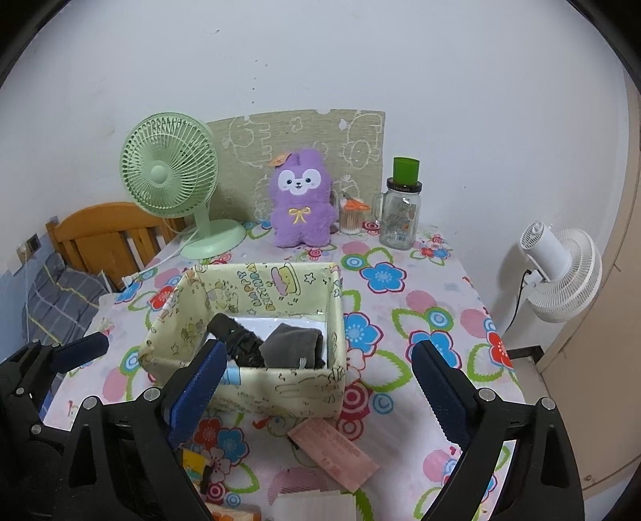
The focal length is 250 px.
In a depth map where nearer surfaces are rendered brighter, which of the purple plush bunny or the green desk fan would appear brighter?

The green desk fan

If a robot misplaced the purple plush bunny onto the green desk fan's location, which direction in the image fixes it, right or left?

Right

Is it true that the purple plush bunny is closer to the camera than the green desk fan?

No

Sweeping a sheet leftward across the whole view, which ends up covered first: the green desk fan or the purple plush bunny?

The purple plush bunny

